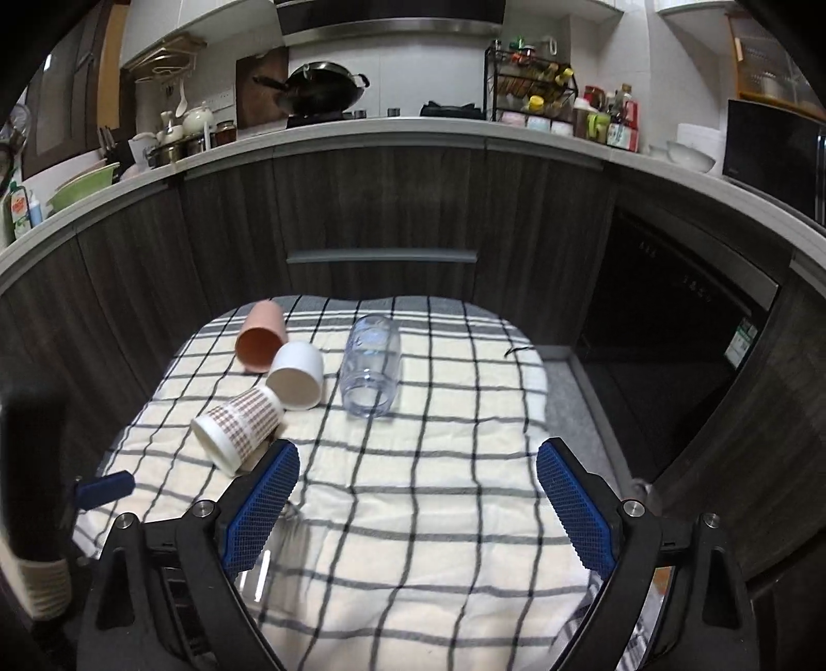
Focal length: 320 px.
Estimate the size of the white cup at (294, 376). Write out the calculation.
Real size ≈ 8.2 cm
Edge pixels: (294, 341), (294, 410)
Size in pixels = 410 − 341 = 69 px
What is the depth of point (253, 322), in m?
0.39
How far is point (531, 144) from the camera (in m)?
0.67
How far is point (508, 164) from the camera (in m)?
0.72
